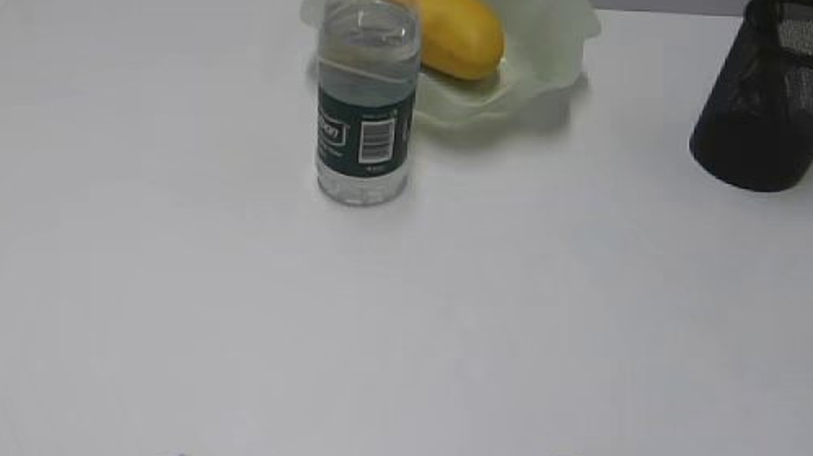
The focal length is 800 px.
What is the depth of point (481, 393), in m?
0.418
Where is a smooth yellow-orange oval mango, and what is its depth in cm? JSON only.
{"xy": [465, 43], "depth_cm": 56.9}
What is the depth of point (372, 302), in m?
0.457
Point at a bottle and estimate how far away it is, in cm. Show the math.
Location: (370, 38)
Edge pixels: (318, 72), (417, 73)
Size in the image = sqrt((417 - 318)**2 + (73 - 72)**2) = 99 px
Real size ~ 5.4 cm
Distance = focal length * real size / size in the image = 800 * 5.4 / 99 = 43.6 cm
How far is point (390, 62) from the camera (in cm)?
42.5
